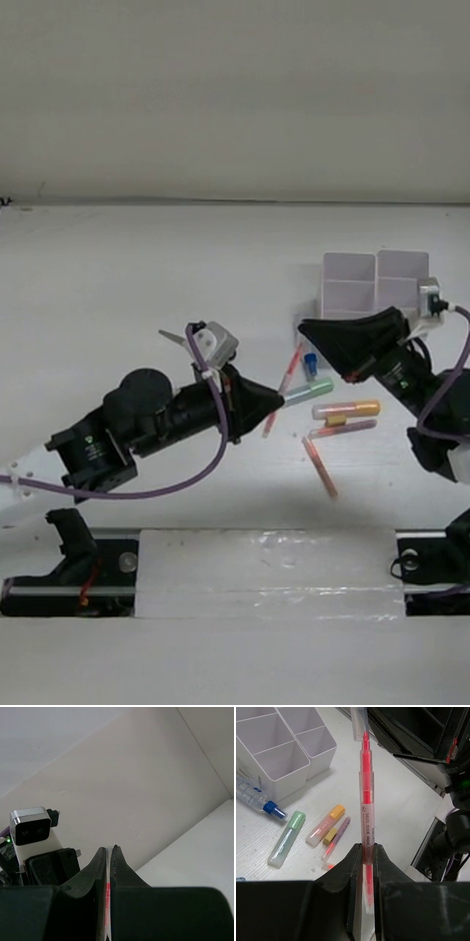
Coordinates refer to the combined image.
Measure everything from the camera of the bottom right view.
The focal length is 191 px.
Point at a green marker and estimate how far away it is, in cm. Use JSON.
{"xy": [287, 839], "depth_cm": 34.8}
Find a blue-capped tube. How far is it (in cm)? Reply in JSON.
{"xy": [249, 792], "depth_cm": 34.7}
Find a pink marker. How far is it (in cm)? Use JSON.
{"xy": [366, 799], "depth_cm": 12.7}
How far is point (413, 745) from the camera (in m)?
0.15
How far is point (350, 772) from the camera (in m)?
0.52
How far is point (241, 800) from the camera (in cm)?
35.9
